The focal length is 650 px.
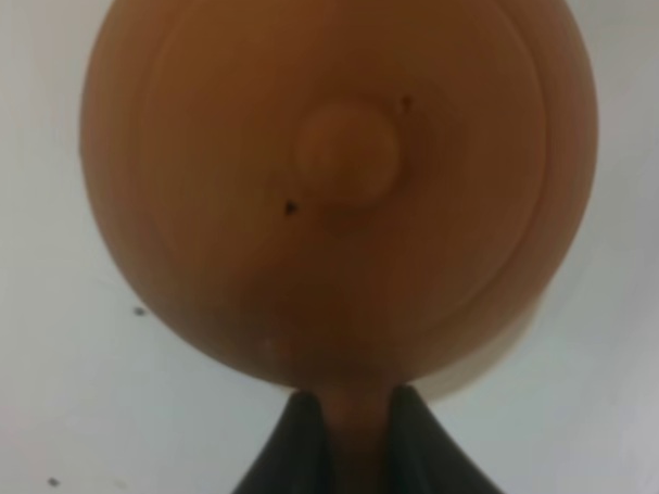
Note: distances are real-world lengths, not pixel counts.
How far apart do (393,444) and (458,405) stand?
0.128 meters

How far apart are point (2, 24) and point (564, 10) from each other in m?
0.157

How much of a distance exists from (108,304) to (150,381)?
0.028 meters

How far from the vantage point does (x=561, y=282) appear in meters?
0.213

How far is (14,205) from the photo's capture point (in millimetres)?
190

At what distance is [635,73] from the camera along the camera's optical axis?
0.200 m

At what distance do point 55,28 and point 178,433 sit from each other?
127mm

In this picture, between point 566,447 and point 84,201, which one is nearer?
point 84,201

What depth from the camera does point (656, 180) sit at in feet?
0.683

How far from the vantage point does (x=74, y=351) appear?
7.94 inches

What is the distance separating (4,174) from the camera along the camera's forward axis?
0.188m

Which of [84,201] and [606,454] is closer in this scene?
[84,201]

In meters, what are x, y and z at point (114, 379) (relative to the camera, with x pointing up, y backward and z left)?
(-0.042, -0.205, 0.067)

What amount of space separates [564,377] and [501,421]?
2.6 centimetres

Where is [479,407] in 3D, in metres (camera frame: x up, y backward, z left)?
(-0.054, -0.220, -0.050)

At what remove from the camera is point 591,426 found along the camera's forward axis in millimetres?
227

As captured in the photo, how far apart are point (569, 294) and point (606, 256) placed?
0.054 ft

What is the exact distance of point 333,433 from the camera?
0.103m

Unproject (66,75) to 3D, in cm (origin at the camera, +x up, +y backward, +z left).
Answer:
(4.8, -18.4, 7.3)

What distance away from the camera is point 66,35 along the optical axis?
18.1 centimetres
